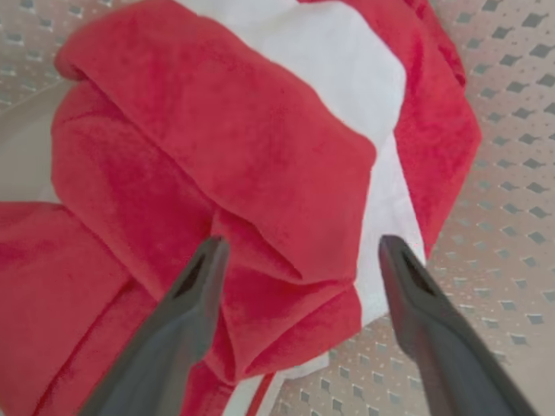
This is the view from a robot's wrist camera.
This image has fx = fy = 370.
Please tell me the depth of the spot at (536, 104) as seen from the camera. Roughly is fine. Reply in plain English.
Around 14 centimeters.
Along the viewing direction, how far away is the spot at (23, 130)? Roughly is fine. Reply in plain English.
Approximately 19 centimeters.
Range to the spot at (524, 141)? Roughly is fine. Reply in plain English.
Approximately 15 centimeters.
